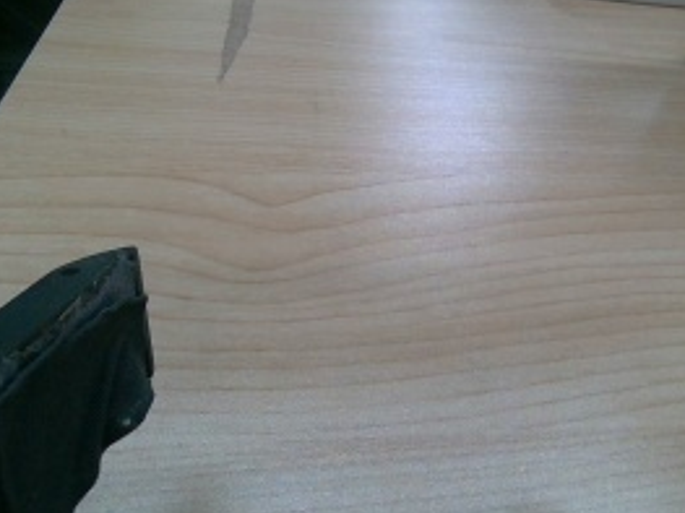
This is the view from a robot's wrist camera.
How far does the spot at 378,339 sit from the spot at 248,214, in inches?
~2 inches.
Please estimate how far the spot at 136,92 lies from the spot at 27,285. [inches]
~3 inches.
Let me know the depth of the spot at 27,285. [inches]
~6 inches.
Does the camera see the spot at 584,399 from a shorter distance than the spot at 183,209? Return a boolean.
True
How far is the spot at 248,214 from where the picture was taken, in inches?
~6 inches.
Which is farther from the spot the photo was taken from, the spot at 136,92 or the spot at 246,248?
The spot at 136,92.
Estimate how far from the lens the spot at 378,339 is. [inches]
~5 inches.
